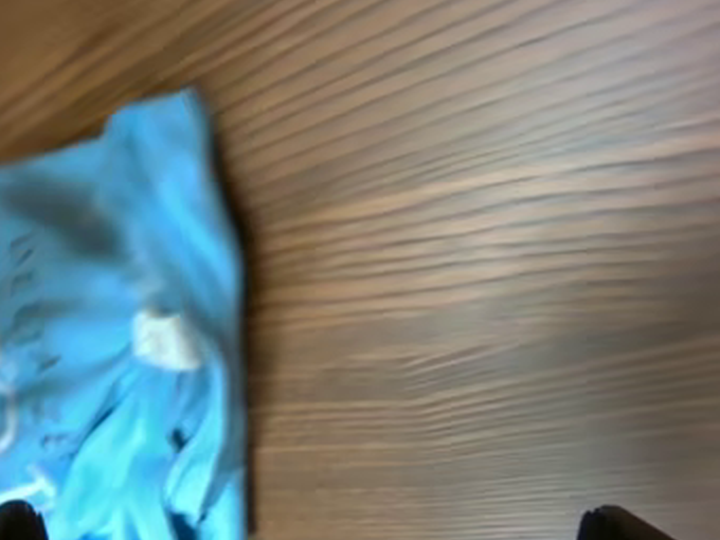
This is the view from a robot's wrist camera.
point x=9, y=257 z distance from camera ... 32.0 centimetres.
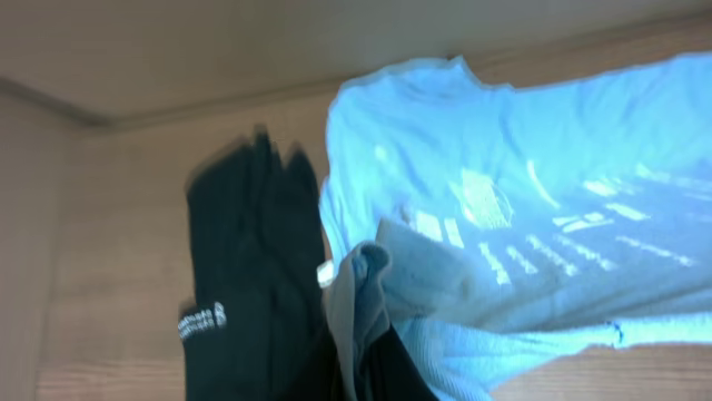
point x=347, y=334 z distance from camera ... 7.6 centimetres.
